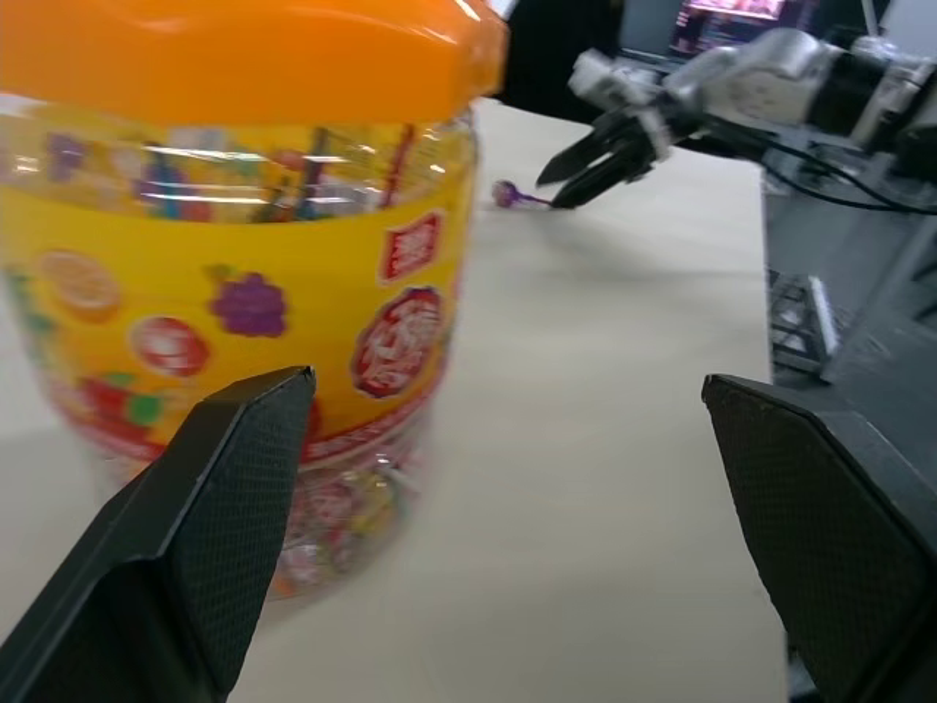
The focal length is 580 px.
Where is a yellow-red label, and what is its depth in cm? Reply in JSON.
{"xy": [148, 314], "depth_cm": 12.7}
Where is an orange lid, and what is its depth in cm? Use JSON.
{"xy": [161, 62], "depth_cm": 9.6}
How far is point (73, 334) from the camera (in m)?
0.133
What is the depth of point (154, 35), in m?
0.094
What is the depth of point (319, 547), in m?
0.211
